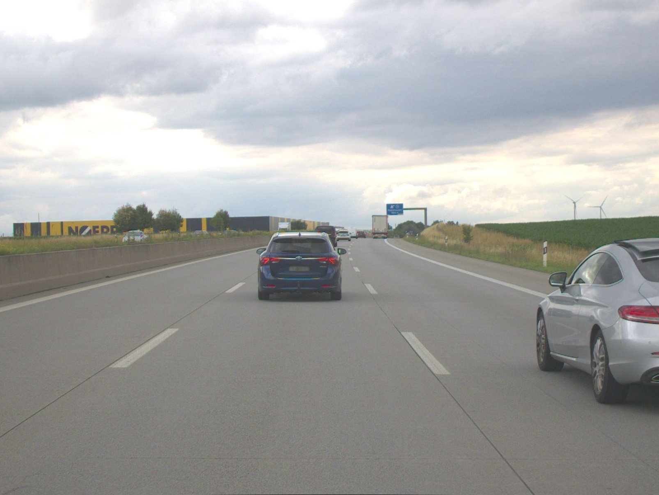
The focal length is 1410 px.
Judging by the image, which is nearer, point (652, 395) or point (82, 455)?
point (82, 455)

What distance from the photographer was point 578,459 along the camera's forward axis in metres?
9.43

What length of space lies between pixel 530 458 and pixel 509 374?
5.52 meters

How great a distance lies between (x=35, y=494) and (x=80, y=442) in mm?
2044

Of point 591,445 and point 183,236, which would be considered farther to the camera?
point 183,236

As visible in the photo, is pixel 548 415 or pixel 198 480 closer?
pixel 198 480

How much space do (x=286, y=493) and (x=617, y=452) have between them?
2746 mm

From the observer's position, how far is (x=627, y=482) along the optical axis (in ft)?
28.1

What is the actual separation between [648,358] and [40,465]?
471 centimetres

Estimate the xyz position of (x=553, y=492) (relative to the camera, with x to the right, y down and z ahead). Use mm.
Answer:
(1299, 1409, 8200)

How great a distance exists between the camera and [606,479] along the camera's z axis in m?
8.65

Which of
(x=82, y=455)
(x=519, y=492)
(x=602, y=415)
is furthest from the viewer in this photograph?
(x=602, y=415)

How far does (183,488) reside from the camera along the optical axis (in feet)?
27.2

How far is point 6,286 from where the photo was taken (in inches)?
1139

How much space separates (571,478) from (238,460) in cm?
216

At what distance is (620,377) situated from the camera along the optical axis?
12.0m

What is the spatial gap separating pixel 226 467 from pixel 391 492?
1.32 metres

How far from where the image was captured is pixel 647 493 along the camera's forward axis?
818 cm

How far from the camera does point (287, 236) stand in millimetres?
28264

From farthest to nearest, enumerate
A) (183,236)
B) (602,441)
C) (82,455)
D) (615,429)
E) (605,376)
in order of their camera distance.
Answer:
(183,236), (605,376), (615,429), (602,441), (82,455)

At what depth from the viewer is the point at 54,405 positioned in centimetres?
1215

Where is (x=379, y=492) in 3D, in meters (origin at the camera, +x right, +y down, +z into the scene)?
(0.29, 1.40, 8.13)

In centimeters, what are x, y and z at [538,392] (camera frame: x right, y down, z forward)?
(196, 135, 1328)
